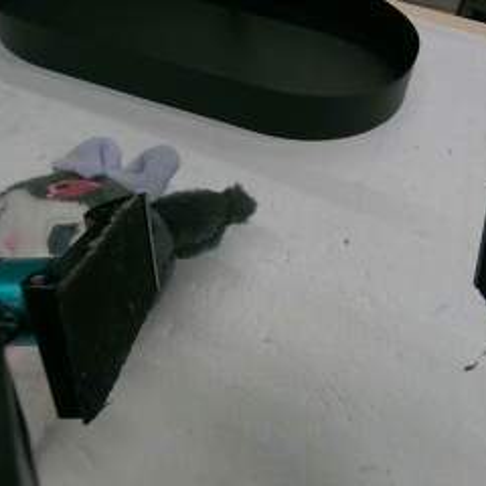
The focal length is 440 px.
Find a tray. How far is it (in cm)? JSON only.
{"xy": [292, 69], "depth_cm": 30.2}
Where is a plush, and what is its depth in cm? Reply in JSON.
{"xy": [29, 223], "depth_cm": 13.6}
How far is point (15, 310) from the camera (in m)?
0.08
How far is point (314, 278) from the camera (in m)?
0.20
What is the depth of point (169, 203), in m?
0.17
